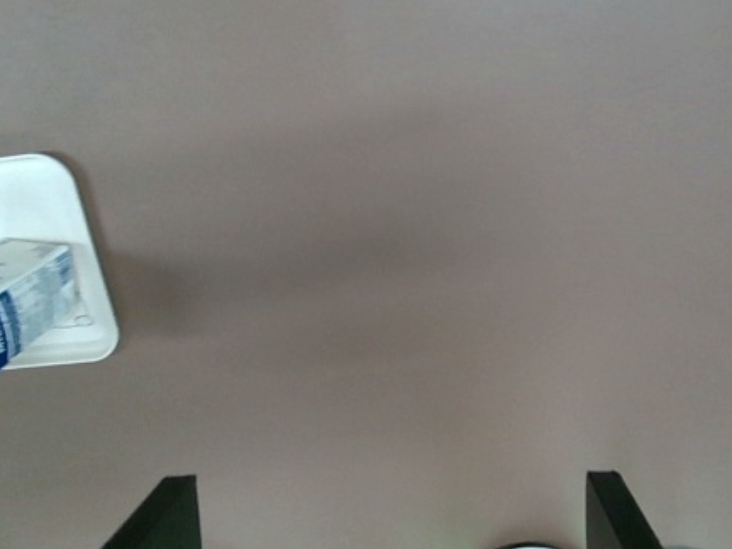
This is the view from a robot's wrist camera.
nearest pick (point x=710, y=468, point x=665, y=26)	point x=665, y=26
tray position in the image	x=11, y=200
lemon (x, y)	Not in frame.
